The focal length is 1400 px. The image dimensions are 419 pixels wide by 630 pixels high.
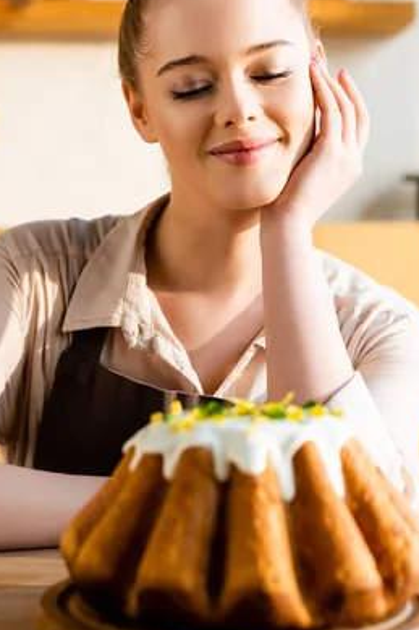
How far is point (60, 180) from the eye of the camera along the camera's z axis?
12.3 ft

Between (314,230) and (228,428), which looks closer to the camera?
(228,428)

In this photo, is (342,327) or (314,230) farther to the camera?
(314,230)

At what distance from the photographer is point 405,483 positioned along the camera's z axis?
1341 millimetres

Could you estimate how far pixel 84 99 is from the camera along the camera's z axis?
12.3ft

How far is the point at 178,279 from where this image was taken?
5.70ft

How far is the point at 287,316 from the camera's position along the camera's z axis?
147 centimetres

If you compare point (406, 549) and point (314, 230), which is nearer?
point (406, 549)

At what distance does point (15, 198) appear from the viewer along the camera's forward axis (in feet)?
12.3

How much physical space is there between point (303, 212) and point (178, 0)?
0.28 m

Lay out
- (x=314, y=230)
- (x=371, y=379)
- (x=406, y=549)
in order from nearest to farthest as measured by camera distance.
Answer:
(x=406, y=549) < (x=371, y=379) < (x=314, y=230)

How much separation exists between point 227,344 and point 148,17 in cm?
40

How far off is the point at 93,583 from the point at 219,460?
109mm

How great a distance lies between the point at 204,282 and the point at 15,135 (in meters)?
2.13

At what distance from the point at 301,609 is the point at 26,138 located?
3065 mm

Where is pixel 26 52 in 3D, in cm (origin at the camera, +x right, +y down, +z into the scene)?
(-49, -71, 375)

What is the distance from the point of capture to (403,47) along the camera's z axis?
3808 millimetres

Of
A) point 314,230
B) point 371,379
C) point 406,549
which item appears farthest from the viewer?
point 314,230

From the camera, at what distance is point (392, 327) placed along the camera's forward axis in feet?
5.44

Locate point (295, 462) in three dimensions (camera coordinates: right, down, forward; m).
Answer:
(0.05, 0.09, 0.84)

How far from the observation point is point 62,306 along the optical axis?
1712 millimetres

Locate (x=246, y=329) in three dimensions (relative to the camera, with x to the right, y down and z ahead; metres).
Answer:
(0.04, 0.02, 1.69)

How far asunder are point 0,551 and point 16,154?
2.58 meters
